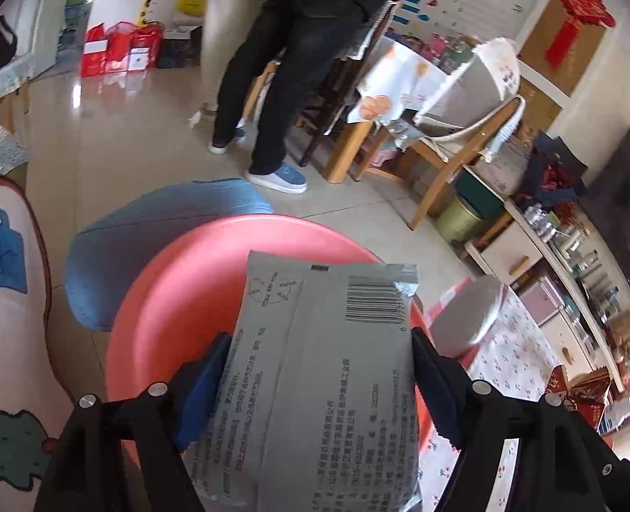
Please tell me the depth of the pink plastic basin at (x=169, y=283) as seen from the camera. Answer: I'd estimate 16.2 cm.
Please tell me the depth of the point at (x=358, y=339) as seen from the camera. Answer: I'd estimate 10.1 cm.
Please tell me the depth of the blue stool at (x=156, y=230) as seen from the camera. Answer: I'd estimate 21.5 cm.
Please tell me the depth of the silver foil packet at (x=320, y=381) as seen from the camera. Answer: I'd estimate 9.1 cm.
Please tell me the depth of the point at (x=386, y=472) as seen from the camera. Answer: I'd estimate 6.8 cm.
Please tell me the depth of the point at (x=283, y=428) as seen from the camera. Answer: I'd estimate 8.0 cm.
